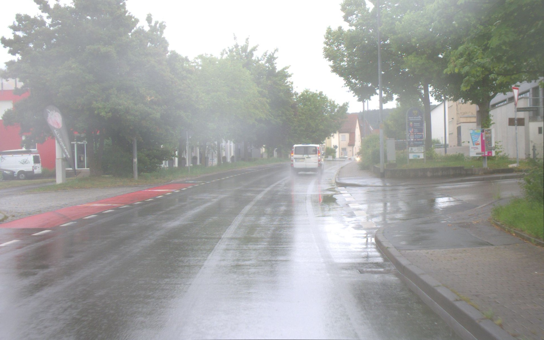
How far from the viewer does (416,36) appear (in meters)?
38.9

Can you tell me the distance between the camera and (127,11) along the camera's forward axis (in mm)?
41705

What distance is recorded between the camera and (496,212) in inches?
775

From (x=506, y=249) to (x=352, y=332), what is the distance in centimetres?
579

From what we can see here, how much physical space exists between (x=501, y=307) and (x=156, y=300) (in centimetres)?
348

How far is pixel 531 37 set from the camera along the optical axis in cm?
1770

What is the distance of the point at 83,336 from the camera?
8.03 metres

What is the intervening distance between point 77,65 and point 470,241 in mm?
28545

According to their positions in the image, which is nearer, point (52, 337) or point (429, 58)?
point (52, 337)

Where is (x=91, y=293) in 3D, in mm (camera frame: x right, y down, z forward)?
(-1909, 1355, 10381)

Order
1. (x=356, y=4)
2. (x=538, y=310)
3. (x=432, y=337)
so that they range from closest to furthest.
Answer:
(x=432, y=337), (x=538, y=310), (x=356, y=4)

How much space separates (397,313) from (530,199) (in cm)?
964

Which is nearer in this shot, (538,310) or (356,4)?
(538,310)

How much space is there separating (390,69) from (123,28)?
38.8 ft

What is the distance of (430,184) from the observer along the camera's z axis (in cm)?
3472

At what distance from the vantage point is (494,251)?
1328 cm

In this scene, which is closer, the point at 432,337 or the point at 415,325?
the point at 432,337

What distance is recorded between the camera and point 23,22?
1747 inches

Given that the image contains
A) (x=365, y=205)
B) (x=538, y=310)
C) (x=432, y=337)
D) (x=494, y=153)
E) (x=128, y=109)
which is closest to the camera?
(x=432, y=337)

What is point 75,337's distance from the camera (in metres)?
8.03

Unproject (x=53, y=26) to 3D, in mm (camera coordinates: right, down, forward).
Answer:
(-9471, -6074, 42355)

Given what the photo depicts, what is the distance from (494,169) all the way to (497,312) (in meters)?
28.4

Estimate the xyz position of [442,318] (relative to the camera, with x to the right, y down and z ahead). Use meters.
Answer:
(1.58, 1.38, 8.89)
